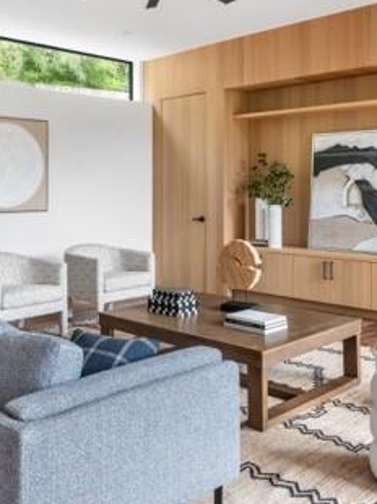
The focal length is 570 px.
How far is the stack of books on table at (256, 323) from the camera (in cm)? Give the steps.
Edge pixels: (224, 316), (288, 327)
Actual size ≈ 37.0 cm
Size in pixels = √((288 - 224)² + (327 - 316)²) = 65 px
Depth = focal length · actual size / size in pixels = 570 · 37.0 / 65 = 324.5 cm
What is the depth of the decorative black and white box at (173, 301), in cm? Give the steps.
Edge pixels: (146, 303), (199, 303)
Actual size ≈ 33.9 cm
Size in pixels = 199 - 146 = 53 px
Depth = focal length · actual size / size in pixels = 570 · 33.9 / 53 = 364.6 cm
